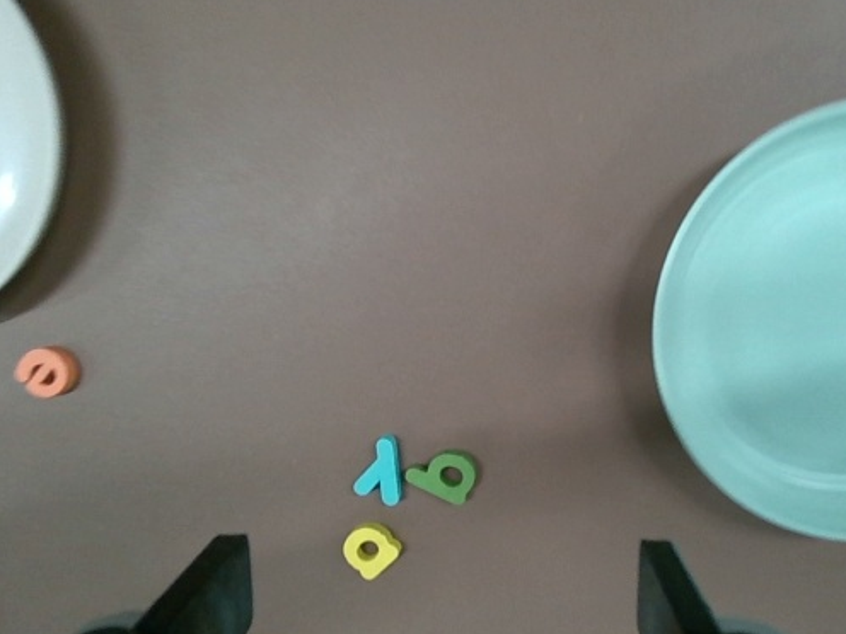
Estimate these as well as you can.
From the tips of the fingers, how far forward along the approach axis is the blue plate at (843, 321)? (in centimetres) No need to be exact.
15
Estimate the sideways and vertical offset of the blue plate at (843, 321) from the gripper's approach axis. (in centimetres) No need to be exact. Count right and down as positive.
+18, -4
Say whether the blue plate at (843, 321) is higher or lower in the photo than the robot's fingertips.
higher
